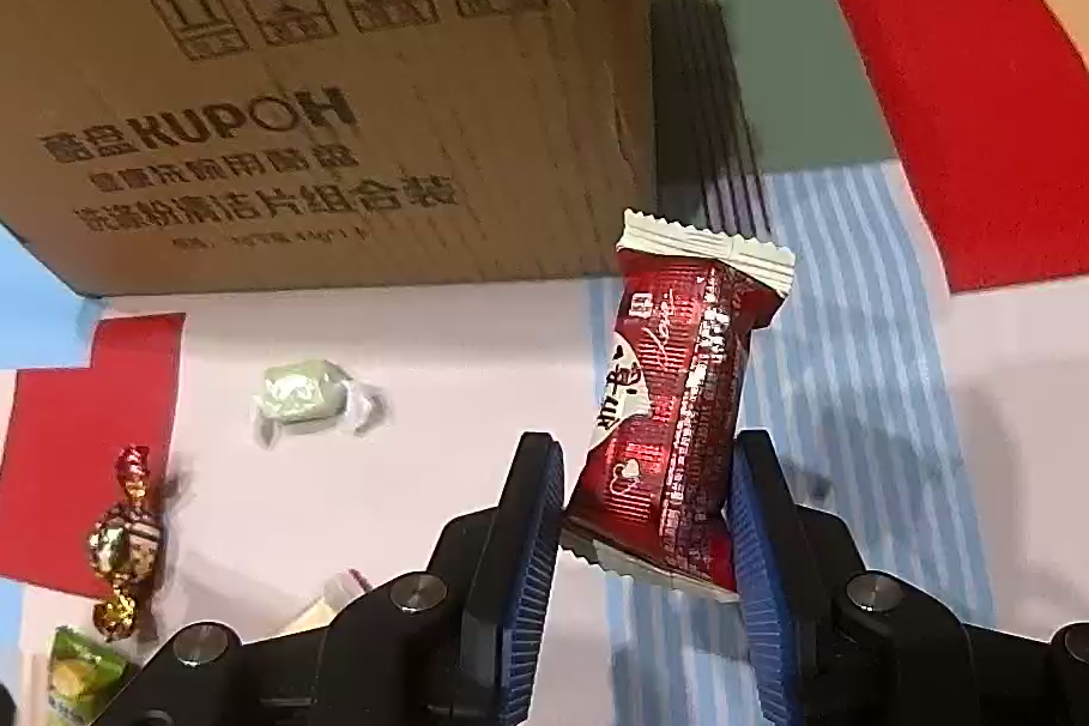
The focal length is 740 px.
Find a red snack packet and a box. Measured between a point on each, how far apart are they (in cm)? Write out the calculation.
Red snack packet: pixel (647, 502), depth ≈ 10.9 cm
Box: pixel (302, 4), depth ≈ 12.7 cm
Difference across the image ≈ 10.9 cm
Depth difference = 12.7 - 10.9 = 1.8 cm
Distance = sqrt(difference across the image^2 + depth difference^2) = sqrt(10.9^2 + 1.8^2) = 11.0 cm
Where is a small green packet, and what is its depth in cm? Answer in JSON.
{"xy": [82, 669], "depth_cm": 15.0}
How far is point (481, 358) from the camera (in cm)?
21.4
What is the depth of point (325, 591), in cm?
17.2
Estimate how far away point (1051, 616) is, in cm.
15.8
